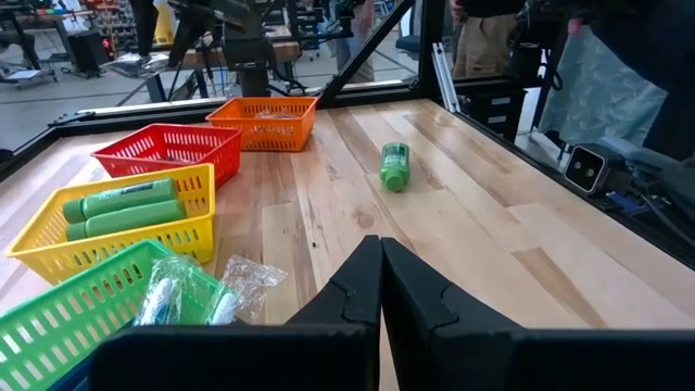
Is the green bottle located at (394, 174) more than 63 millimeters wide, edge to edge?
No.
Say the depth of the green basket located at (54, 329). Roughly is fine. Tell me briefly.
Close to 271 millimeters.
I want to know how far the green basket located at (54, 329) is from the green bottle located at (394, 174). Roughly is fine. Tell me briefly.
The distance is about 390 millimeters.
